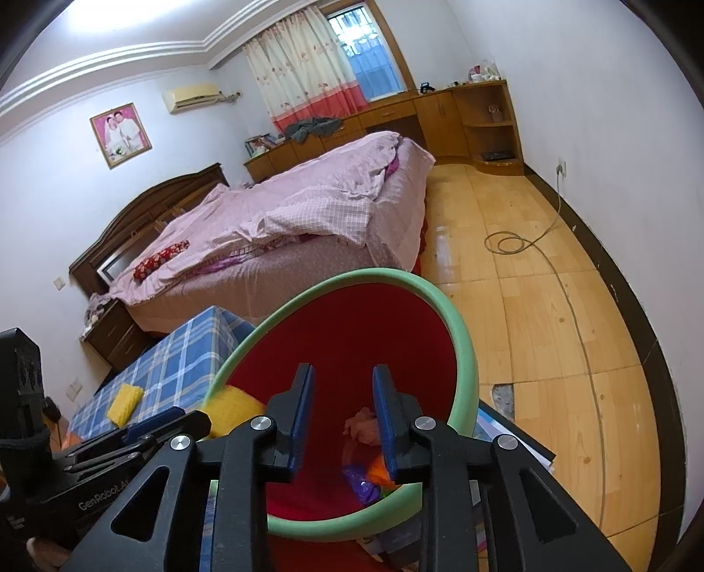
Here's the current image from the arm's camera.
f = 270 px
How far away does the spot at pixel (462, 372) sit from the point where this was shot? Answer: 15.3 centimeters
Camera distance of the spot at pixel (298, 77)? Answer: 246.3 centimeters
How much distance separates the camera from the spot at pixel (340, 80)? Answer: 238.1 centimeters
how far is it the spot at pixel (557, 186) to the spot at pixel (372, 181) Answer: 111.8 centimeters
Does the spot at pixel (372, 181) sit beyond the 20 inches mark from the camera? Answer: yes
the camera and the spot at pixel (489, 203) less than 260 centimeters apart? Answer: yes
